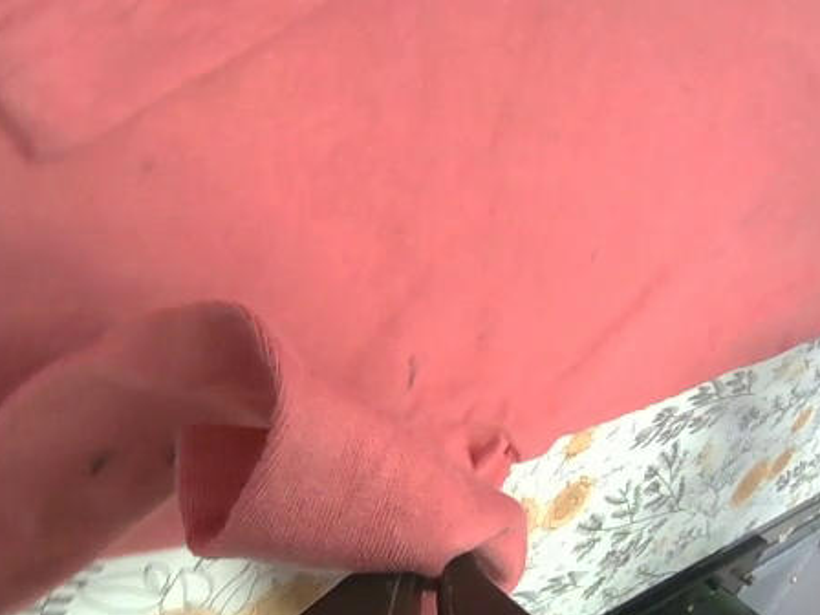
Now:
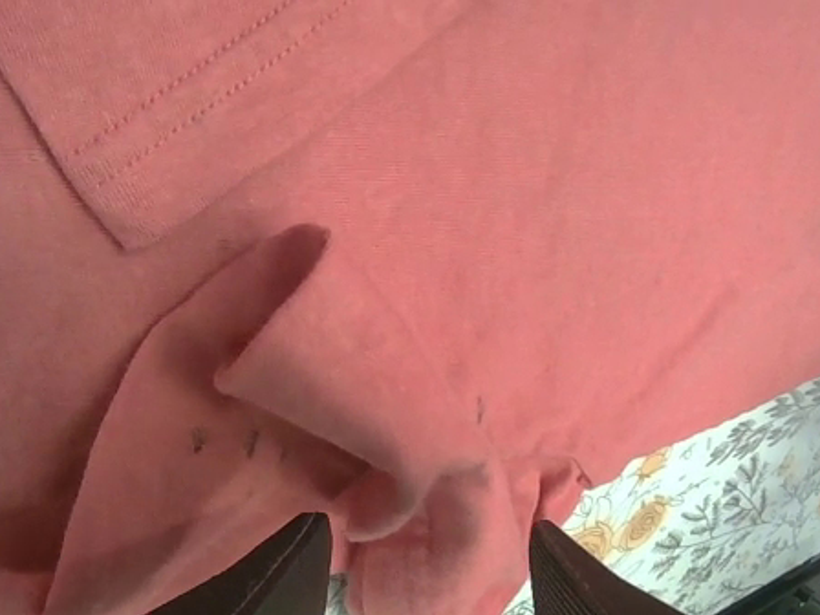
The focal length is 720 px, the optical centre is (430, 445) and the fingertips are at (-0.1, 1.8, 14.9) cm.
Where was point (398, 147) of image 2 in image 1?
[340, 80]
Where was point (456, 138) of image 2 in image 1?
[401, 78]
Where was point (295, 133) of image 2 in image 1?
[231, 46]
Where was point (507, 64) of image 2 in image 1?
[457, 6]
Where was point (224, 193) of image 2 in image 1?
[148, 104]
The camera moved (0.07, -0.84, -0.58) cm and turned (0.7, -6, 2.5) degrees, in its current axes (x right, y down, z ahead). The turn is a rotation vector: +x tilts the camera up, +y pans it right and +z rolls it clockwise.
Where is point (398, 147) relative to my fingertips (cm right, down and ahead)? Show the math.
Match in image 1: (340, 80)
Lens distortion: small
With the camera's turn undone = (340, 80) rotated by (-0.7, 6, -2.5) degrees = (401, 97)
Shift in y = 97 - 147 = -50 px
Pixels from centre = 97 - 445 = -348 px
Depth = (focal length · move down - pixels from centre · move ahead) / shift = (720 · (-0.84) - (-348) · (-0.58)) / (-50) = (-604.8 - 201.84) / (-50) = -806.64 / (-50) = 16.1 cm
Right of the camera = (x - centre x) · depth / focal length = (398 - 430) · 16.1 / 720 = -0.7 cm
Down from the camera = (y - centre y) · depth / focal length = (147 - 445) · 16.1 / 720 = -6.7 cm
From the fingertips = (right, down, depth) - fingertips = (-0.7, -6.7, 16.1) - (-0.1, 1.8, 14.9) = (-0.6, -8.5, 1.2) cm
Is that point where the fingertips would close? no
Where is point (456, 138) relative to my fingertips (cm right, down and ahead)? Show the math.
Match in image 1: (401, 78)
Lens distortion: small
With the camera's turn undone = (401, 78) rotated by (-0.7, 6, -2.5) degrees = (461, 89)
Shift in y = 89 - 138 = -49 px
Pixels from centre = 89 - 445 = -356 px
Depth = (focal length · move down - pixels from centre · move ahead) / shift = (720 · (-0.84) - (-356) · (-0.58)) / (-49) = (-604.8 - 206.48) / (-49) = -811.28 / (-49) = 16.6 cm
Right of the camera = (x - centre x) · depth / focal length = (456 - 430) · 16.6 / 720 = 0.6 cm
Down from the camera = (y - centre y) · depth / focal length = (138 - 445) · 16.6 / 720 = -7.1 cm
From the fingertips = (right, down, depth) - fingertips = (0.6, -7.1, 16.6) - (-0.1, 1.8, 14.9) = (0.7, -8.9, 1.7) cm
Is that point where the fingertips would close? no
